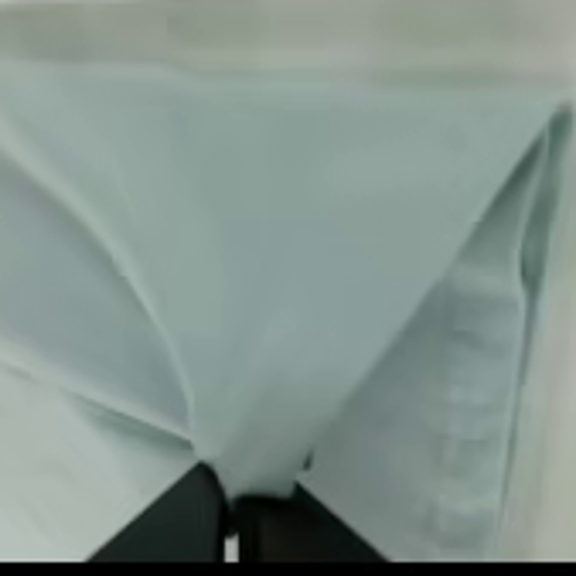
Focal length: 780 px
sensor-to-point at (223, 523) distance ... 17 cm.
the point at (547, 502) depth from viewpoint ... 24 cm.
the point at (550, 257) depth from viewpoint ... 22 cm.
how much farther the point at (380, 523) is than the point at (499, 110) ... 5 cm.
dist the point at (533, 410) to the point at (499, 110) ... 9 cm.
